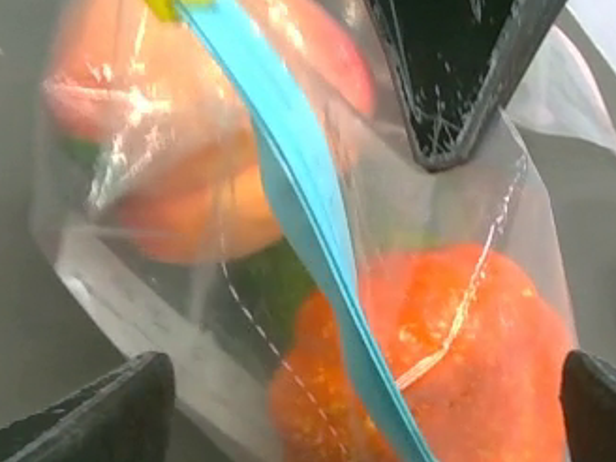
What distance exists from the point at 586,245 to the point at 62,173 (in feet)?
1.09

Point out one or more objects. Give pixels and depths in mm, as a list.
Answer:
- teal zip strip (320, 235): 124 mm

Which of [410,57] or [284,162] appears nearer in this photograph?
[284,162]

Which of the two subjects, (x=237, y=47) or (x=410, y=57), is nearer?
(x=237, y=47)

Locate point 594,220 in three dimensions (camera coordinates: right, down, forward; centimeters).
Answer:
(19.5, -0.7, 48.6)

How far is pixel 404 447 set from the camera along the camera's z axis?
14.3cm

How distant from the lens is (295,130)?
123 millimetres

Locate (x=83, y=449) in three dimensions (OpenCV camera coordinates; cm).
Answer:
(-3.1, 3.1, 10.6)

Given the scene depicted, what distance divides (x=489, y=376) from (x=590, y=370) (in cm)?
4.3

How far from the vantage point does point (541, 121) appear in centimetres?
45.3

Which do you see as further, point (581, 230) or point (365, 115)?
point (581, 230)

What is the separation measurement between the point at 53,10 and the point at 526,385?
0.25 m

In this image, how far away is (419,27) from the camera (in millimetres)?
173

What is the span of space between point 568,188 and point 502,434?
1.170 feet

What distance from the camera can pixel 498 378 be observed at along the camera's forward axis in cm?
17.1

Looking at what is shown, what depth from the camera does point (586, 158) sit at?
20.97 inches

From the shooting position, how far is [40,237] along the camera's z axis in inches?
9.66

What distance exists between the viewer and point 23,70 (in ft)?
0.95
